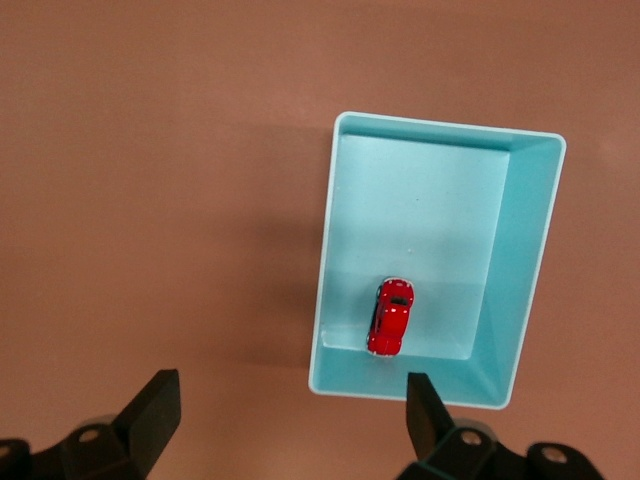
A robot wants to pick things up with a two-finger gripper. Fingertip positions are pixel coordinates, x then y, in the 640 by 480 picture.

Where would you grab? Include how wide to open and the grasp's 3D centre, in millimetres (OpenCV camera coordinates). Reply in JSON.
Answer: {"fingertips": [[361, 308], [416, 324]], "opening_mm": 79, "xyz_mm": [90, 102, 527]}

